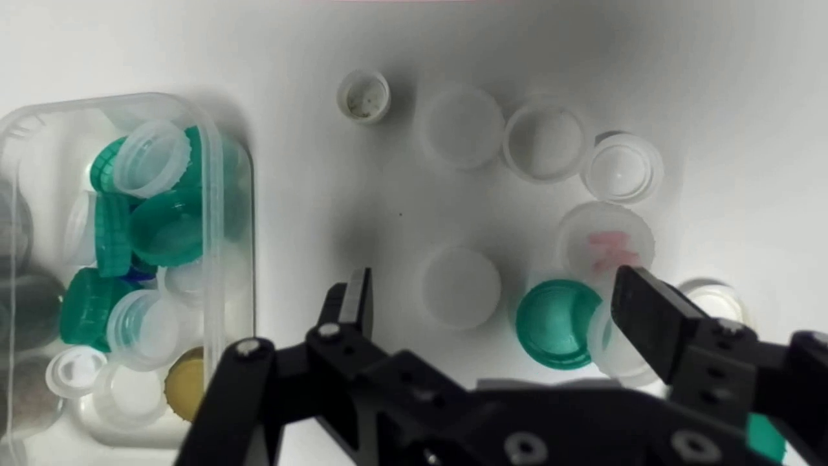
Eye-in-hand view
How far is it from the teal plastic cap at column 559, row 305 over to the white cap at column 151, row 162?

Roughly 208 millimetres in a straight line.

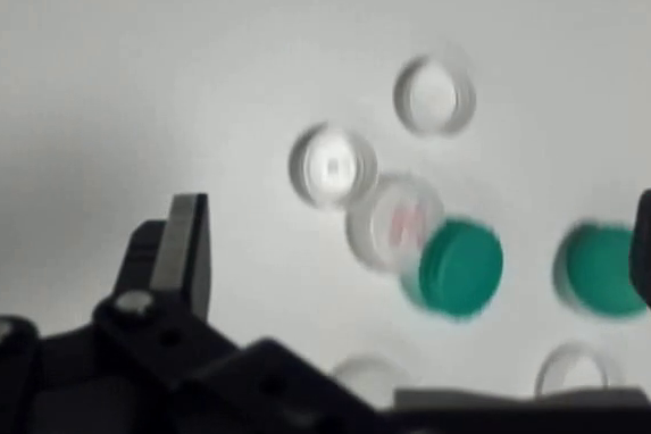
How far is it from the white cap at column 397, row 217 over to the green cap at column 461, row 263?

Roughly 32 millimetres in a straight line.

